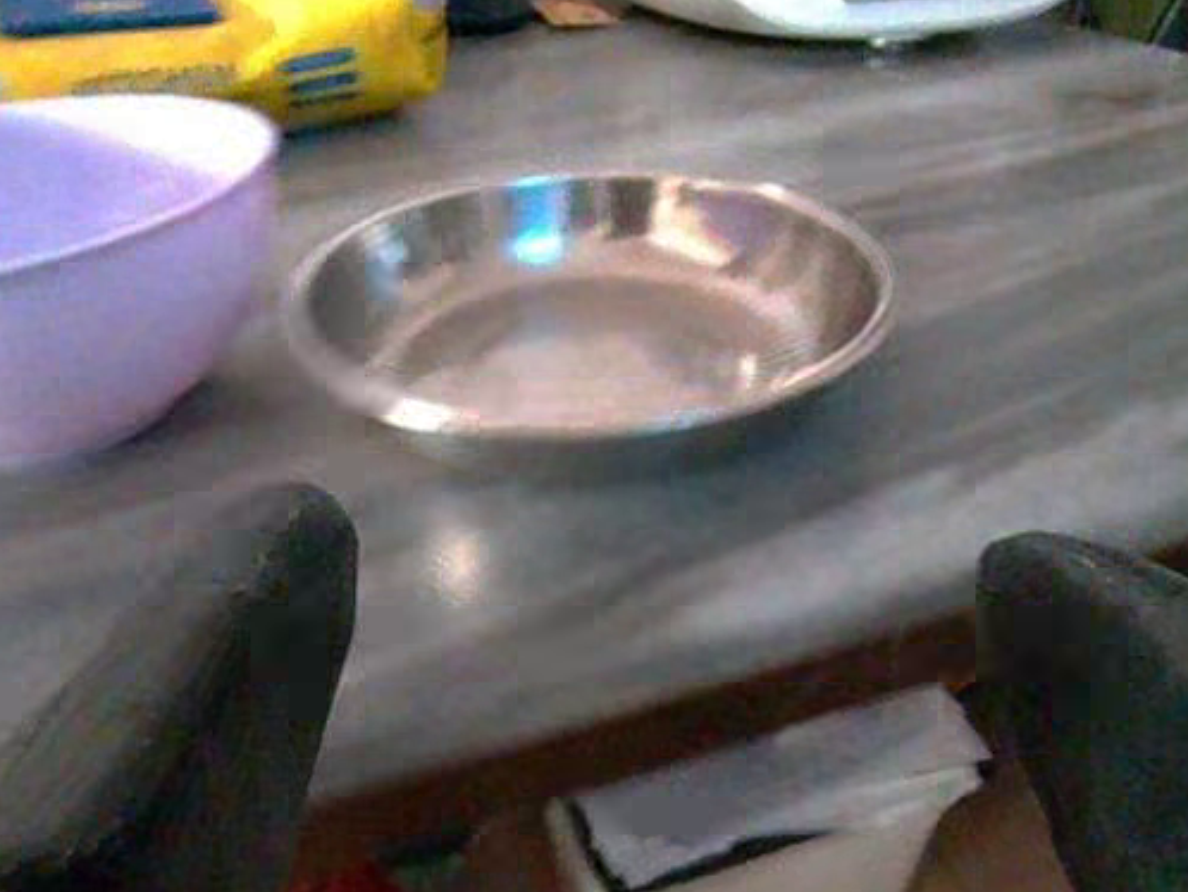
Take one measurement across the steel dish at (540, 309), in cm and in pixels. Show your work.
Physical span ~ 15.3 cm
Opposite edges: (290, 322), (893, 293)
Span in pixels = sqrt((893 - 290)**2 + (322 - 293)**2) = 604 px
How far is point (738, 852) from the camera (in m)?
0.692
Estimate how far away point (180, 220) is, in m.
0.201
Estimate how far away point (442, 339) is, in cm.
27.0
